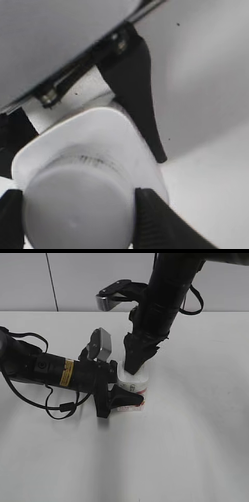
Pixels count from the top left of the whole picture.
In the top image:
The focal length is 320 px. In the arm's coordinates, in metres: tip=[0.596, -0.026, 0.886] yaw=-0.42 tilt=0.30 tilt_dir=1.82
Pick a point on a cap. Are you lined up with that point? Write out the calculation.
Cap: at (77, 221)
Where the gripper would land: (80, 214)
Offset right in the picture ≈ 0.003 m
Offset up in the picture ≈ 0.007 m, after correcting for the viewing angle (in raw pixels, the point is below the landing spot)
Picture right, in the arm's axes = (cos(yaw), sin(yaw)) = (cos(-0.42), sin(-0.42)) = (0.913, -0.408)
Picture up, in the arm's axes = (-sin(yaw), cos(yaw)) = (0.408, 0.913)
Move = offset right · picture right + offset up · picture up = 0.003 · (0.913, -0.408) + 0.007 · (0.408, 0.913) = (0.006, 0.005) m
New position = tip + move = (0.596, -0.026) + (0.006, 0.005) = (0.602, -0.021) m
Length of the move = √(0.006² + 0.005²) = 0.008 m
Lined up (within 0.02 m)? 0.008 < 0.02, so yes
